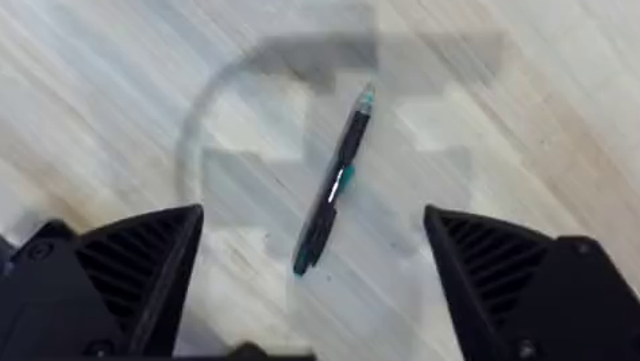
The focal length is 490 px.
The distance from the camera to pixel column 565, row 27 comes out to 332mm.
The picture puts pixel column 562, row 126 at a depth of 350mm.
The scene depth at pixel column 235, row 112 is 340mm.
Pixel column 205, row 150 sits 346mm from the camera.
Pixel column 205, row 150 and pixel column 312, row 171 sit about 77mm from each other.
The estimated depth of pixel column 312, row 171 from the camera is 353mm.
